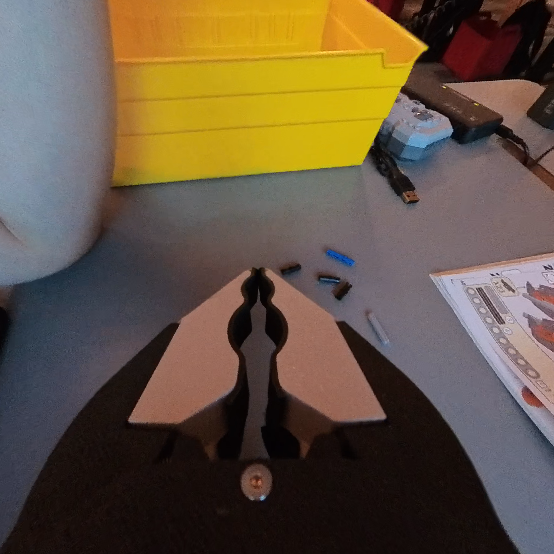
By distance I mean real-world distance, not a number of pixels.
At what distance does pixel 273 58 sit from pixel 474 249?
223 millimetres

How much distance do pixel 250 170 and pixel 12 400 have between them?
25.7 centimetres

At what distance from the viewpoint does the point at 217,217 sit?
0.247 m

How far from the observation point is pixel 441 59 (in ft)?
8.281

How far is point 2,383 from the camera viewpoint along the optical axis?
14.9 centimetres

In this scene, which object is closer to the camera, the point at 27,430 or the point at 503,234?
the point at 27,430

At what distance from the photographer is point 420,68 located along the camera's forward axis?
2.452 metres

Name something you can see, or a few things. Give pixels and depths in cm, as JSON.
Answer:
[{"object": "instruction booklet", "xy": [513, 338], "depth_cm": 19.6}]

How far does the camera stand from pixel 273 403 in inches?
2.95

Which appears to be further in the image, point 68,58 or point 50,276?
point 50,276

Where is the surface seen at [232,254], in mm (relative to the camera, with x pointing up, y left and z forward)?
(17, 38, 224)

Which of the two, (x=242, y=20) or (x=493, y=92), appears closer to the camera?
(x=242, y=20)

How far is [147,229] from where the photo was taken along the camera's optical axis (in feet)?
0.761

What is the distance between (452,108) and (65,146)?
0.410 m

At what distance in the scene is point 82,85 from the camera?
0.430ft

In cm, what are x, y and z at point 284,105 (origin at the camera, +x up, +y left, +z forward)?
(13.8, -0.5, 23.1)

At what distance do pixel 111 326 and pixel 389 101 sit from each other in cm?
29.1

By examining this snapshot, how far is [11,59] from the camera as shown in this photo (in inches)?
4.30
